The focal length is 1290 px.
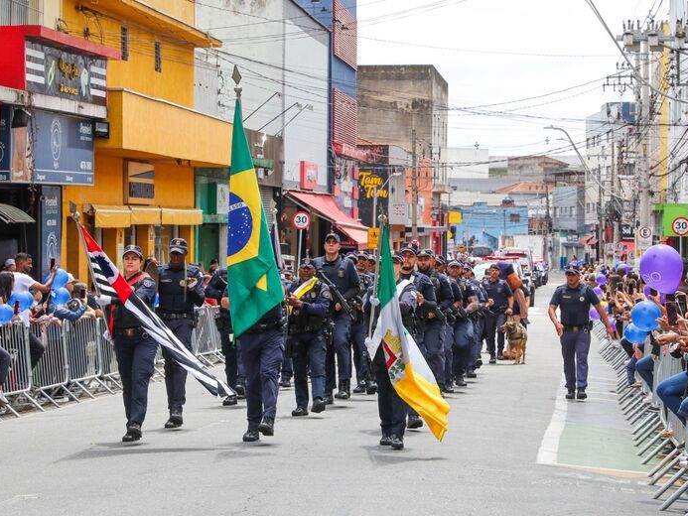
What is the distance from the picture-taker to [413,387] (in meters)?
11.9

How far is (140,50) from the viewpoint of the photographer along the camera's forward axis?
3209cm

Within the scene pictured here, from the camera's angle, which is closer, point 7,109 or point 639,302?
point 639,302

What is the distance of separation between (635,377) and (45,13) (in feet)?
45.3

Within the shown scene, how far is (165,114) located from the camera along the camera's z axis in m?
30.6

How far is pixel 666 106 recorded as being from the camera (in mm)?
62816

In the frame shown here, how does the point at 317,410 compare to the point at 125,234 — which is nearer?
the point at 317,410

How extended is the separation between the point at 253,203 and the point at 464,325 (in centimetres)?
875

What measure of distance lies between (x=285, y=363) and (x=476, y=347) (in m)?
4.42

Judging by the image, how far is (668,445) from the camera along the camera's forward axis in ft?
43.0

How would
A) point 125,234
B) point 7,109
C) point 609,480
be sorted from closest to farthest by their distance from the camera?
point 609,480 < point 7,109 < point 125,234

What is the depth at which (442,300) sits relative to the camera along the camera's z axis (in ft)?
57.9

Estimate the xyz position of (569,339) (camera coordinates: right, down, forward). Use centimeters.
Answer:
(327, 119, 1867)

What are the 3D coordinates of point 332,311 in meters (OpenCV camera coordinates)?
(-0.15, 0.66, 16.08)

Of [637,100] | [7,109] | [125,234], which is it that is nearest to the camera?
[7,109]

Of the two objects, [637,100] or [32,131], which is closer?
[32,131]

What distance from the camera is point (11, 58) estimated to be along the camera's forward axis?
76.5ft

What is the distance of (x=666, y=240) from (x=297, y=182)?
13.8 m

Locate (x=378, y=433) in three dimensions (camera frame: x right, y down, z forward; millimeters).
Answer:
(354, 1783, 13108)

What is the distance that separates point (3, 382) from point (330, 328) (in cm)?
385

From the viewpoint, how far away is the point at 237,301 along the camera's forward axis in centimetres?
1235

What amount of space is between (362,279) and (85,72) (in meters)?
10.4

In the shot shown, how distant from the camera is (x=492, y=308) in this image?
25.6 metres
